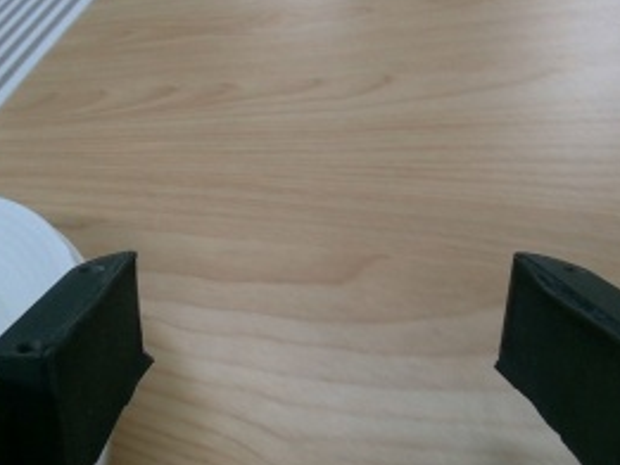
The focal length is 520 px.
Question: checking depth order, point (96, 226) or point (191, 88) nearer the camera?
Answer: The nearer one is point (96, 226).

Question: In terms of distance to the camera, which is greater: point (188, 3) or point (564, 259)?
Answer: I'd go with point (188, 3).

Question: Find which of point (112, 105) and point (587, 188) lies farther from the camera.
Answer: It's point (112, 105).

